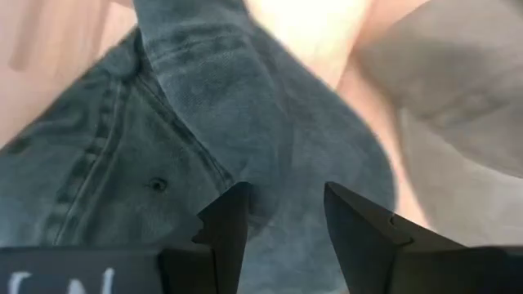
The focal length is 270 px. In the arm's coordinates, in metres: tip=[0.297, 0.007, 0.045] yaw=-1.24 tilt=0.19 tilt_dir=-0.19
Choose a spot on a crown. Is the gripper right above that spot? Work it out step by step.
Crown: at (286, 196)
Where the gripper would land: (279, 179)
Gap right in the picture ≈ 0.005 m
Gap up in the picture ≈ -0.011 m
Picture right, in the arm's axes = (cos(yaw), sin(yaw)) = (cos(-1.24), sin(-1.24)) = (0.325, -0.946)
Picture up, in the arm's axes = (-sin(yaw), cos(yaw)) = (0.946, 0.325)
Move = gap right × picture right + gap up × picture up = 0.005 × (0.325, -0.946) + (-0.011) × (0.946, 0.325) = (-0.009, -0.008) m
New position = tip + move = (0.297, 0.007) + (-0.009, -0.008) = (0.288, -0.001) m
Distance to move = √((-0.009)² + (-0.008)²) = 0.012 m
Lined up (within 0.02 m)? 0.012 < 0.02, so yes
